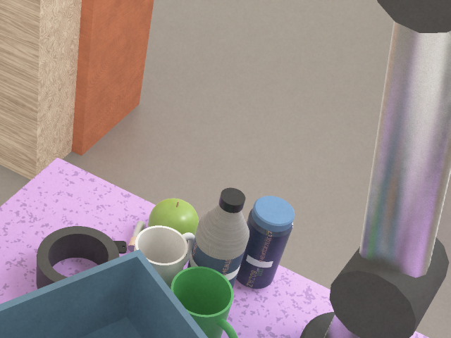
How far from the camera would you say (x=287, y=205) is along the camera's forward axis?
0.90 m

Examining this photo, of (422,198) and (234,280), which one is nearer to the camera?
(422,198)

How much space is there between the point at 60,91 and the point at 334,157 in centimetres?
98.9

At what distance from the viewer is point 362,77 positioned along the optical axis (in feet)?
9.41

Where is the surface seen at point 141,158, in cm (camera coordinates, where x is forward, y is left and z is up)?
(220.7, 26.9, 3.5)

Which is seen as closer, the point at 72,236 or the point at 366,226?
the point at 366,226

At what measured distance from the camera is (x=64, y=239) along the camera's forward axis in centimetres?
90.5

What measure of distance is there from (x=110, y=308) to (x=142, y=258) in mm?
89

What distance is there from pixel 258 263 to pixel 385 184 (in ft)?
0.96

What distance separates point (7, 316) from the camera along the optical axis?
72.5cm

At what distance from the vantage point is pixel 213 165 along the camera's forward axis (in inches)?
88.51

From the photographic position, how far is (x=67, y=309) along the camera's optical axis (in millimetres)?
785

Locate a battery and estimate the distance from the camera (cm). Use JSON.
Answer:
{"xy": [135, 232], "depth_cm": 97.6}

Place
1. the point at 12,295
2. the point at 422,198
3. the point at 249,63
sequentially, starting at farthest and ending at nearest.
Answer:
the point at 249,63 > the point at 12,295 > the point at 422,198

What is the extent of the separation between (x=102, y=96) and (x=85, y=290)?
1.39m

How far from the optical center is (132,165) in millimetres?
2170

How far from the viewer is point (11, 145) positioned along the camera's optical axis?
1.98m

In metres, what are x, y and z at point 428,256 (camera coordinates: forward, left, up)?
(0.721, -0.213, -0.092)
